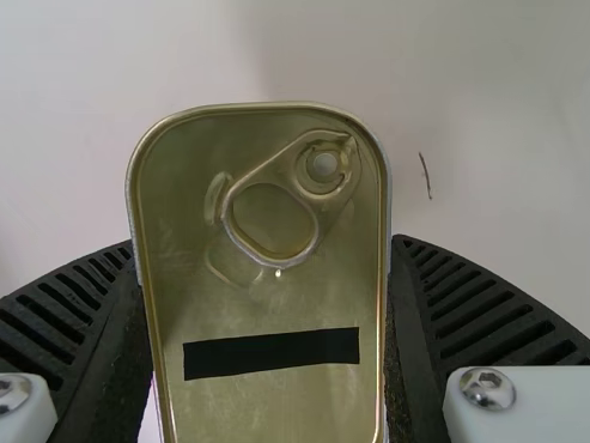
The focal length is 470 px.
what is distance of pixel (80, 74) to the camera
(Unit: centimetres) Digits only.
20.1
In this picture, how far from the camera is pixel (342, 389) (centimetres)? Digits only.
11.1
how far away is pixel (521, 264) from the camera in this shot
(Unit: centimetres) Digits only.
23.3
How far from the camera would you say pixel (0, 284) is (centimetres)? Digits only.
22.5
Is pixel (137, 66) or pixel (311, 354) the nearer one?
pixel (311, 354)
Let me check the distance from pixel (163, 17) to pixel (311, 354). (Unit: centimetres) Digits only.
15.6
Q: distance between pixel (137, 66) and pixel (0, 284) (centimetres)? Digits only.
12.3
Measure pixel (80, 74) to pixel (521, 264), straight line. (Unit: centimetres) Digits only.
22.4
